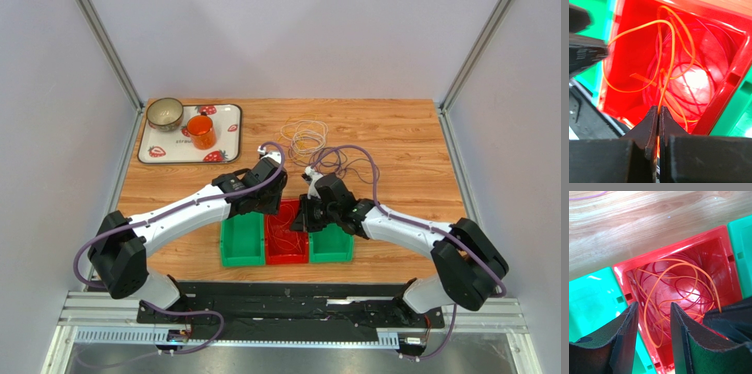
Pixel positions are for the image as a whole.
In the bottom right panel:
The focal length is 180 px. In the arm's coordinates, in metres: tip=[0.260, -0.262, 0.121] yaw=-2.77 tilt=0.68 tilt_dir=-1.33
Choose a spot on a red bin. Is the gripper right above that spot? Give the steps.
Red bin: at (670, 251)
Spot straight below the gripper: (646, 283)
Gap right in the image: about 0.018 m
Gap up in the image: about 0.047 m
Image right, in the arm's axes = (cos(yaw), sin(yaw)) = (cos(-2.77), sin(-2.77)) = (-0.932, -0.363)
Image up, in the arm's axes = (-sin(yaw), cos(yaw)) = (0.363, -0.932)
Move = gap right * image right + gap up * image up = 0.018 * (-0.932, -0.363) + 0.047 * (0.363, -0.932) = (0.000, -0.050) m
Goal = tip + move = (0.260, -0.262) + (0.000, -0.050) = (0.260, -0.312) m
Length of the move = sqrt(0.000^2 + (-0.050)^2) = 0.050 m
Lined up (within 0.02 m)? 0.050 >= 0.02, so no
